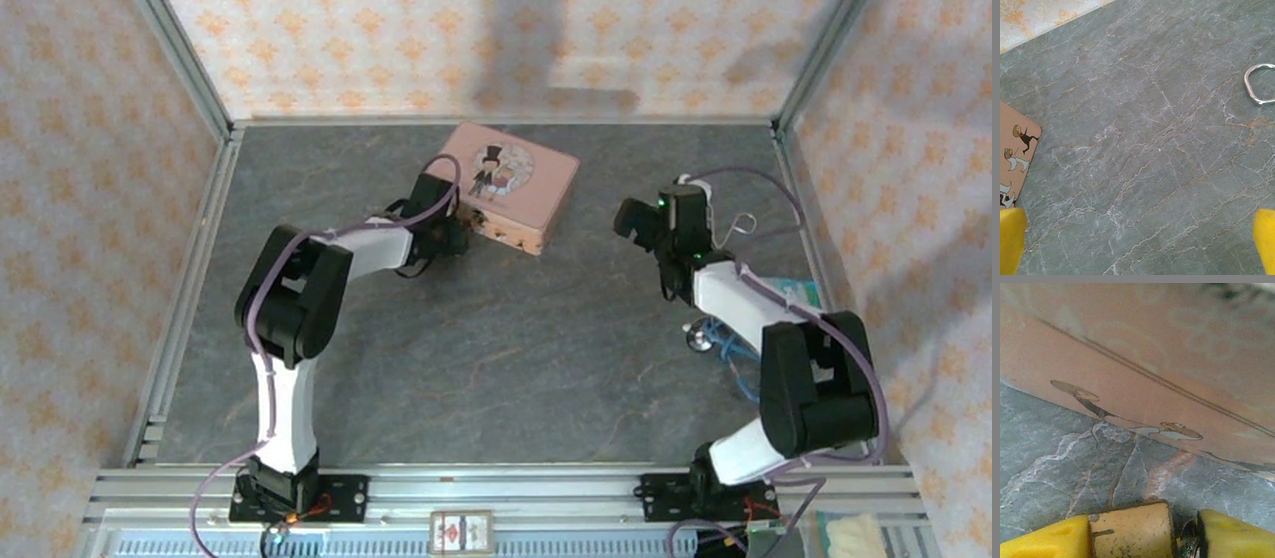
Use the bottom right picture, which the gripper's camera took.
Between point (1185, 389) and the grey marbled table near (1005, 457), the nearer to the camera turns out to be point (1185, 389).
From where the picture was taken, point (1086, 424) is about 10 cm away.
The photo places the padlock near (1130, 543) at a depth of 8 cm.
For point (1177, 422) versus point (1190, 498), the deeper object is point (1190, 498).
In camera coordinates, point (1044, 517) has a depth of 10 cm.
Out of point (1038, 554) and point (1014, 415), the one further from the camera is point (1014, 415).
